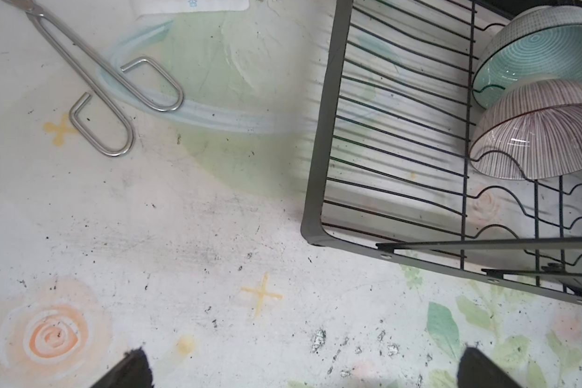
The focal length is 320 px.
Vertical direction in the photo, the pink bowl at (555,125) to the teal bowl at (558,41): up.
The gripper lines up with the pink bowl at (555,125) by moving to the right.
Best lateral move for the gripper to clear the teal bowl at (558,41): left.
